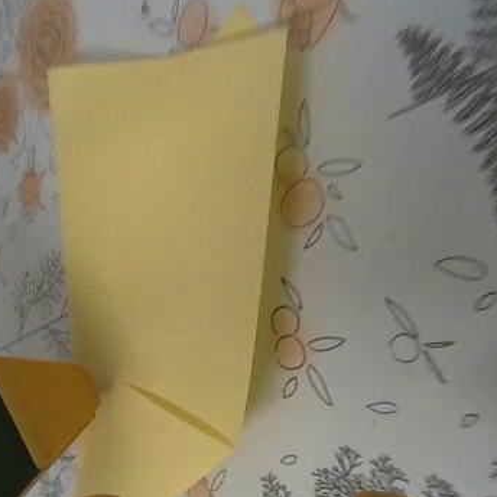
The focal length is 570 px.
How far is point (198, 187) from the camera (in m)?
0.154
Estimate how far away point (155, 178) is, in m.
0.165
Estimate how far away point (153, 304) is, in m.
0.172
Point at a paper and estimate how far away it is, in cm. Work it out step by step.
Position in the image: (165, 140)
Opposite edges: (167, 59), (197, 480)
Size in pixels = sqrt((197 - 167)^2 + (480 - 59)^2) = 422 px
Physical size: about 12.2 cm
Distance = focal length * physical size / size in pixels = 570 * 12.2 / 422 = 16.5 cm
